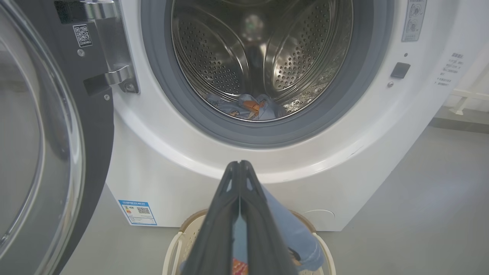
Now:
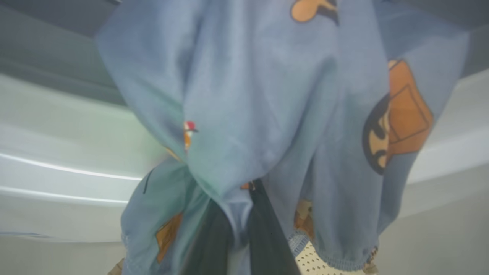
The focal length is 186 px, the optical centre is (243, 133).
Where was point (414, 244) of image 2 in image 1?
[374, 252]
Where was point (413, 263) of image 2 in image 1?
[372, 264]
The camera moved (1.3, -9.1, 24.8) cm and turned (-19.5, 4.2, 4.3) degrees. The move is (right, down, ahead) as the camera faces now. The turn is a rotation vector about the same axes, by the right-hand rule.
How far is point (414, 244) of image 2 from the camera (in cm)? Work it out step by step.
In image 1: (374, 252)
Lens distortion: too large to triangulate
Depth by eye ≈ 31.4 cm
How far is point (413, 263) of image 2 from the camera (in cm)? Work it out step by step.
In image 1: (372, 264)
Lens distortion: too large to triangulate
Depth by eye ≈ 29.6 cm
